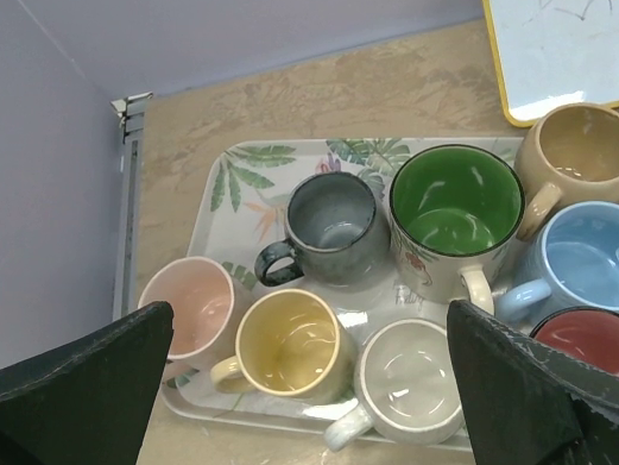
### Give the depth of the spot at pixel <234, 387> relative to the camera. Report lengths in centimetres. Answer in a sentence.
The range from the camera to the spot at pixel <234, 387> is 38.8 cm.

### distance camera the spot at pixel <214, 33>
Report lengths in centimetres. Answer in a sentence.
In camera coordinates, the spot at pixel <214, 33> has a depth of 59.3 cm.

### How much farther than the spot at pixel <484, 440> is the spot at pixel <282, 188> from the camera? Report lengths in centimetres. Answer in a sentence.
The camera's distance to the spot at pixel <282, 188> is greater than its distance to the spot at pixel <484, 440> by 41.7 cm.

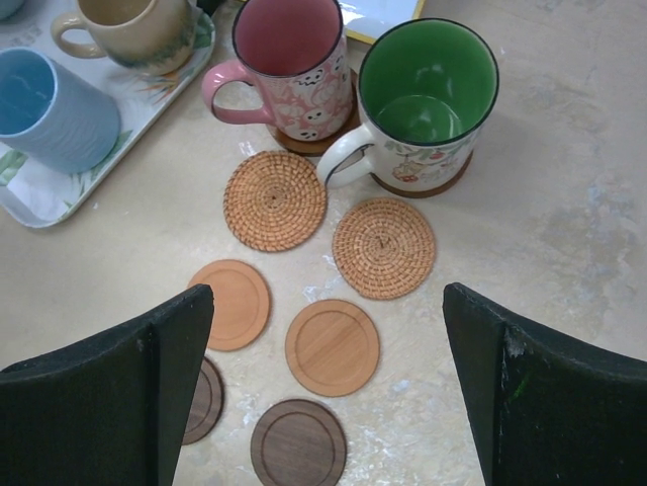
### Give the depth of the spot at pixel <367, 472> relative to the camera. Report lengths in centimetres. Answer in a sentence.
The range from the camera to the spot at pixel <367, 472> is 35.9 cm.

### distance camera the spot at pixel <433, 338>
Report lengths in centimetres. Answer in a sentence.
In camera coordinates, the spot at pixel <433, 338> has a depth of 37.1 cm.

### How much farther than the spot at pixel <500, 341> is the spot at pixel <325, 410> from the camera? Report lengths in centimetres. Answer in a sentence.
The camera's distance to the spot at pixel <325, 410> is greater than its distance to the spot at pixel <500, 341> by 26.8 cm.

